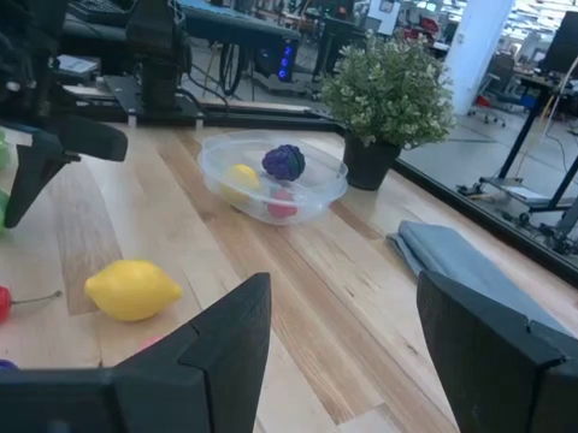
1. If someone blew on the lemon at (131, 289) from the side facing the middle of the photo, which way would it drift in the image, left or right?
left
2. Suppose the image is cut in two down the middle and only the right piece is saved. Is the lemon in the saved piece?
no
